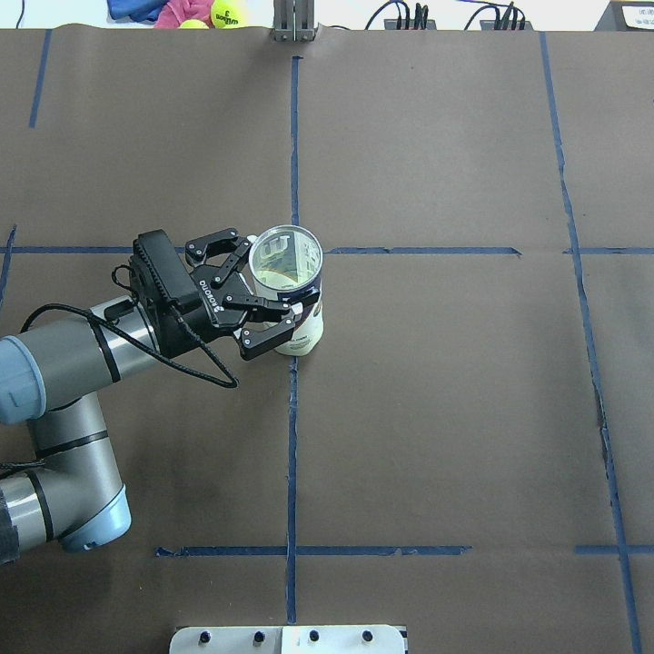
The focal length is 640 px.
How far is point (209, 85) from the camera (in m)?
0.997
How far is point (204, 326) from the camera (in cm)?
61.7
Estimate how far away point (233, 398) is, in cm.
82.1
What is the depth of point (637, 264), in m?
0.895
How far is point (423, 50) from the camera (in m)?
1.028
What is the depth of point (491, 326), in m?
0.860
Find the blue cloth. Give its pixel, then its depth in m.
(139, 11), 1.173 m
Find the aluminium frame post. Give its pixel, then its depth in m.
(292, 19), 0.988 m
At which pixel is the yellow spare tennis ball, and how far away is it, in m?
(224, 14), 1.123 m
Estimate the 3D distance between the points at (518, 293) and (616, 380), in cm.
16.8
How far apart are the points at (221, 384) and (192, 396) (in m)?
0.041
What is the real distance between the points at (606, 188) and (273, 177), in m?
0.490
